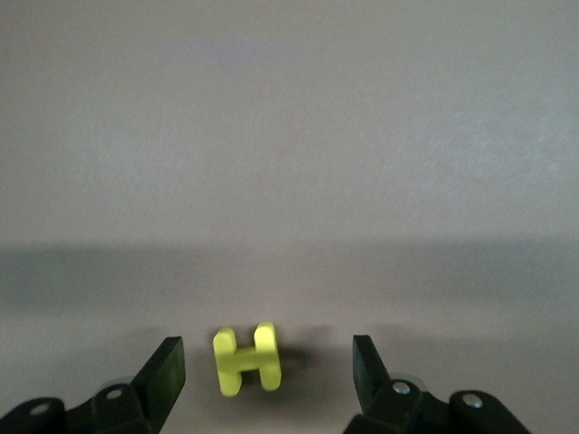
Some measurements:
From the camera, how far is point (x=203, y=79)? Roughly 176 mm.
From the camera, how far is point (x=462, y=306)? Roughly 177 mm.
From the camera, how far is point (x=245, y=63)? Roughly 175 mm.
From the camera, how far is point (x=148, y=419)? Roughly 115 mm.
